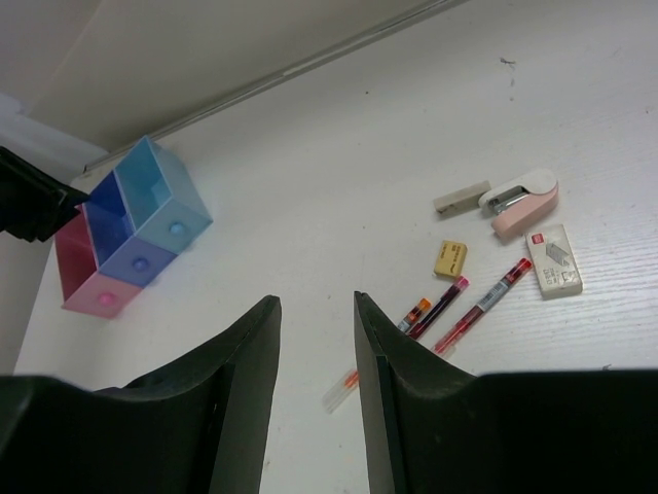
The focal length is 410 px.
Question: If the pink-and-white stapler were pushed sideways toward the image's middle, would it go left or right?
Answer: left

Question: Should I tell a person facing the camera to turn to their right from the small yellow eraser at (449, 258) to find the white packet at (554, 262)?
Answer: no

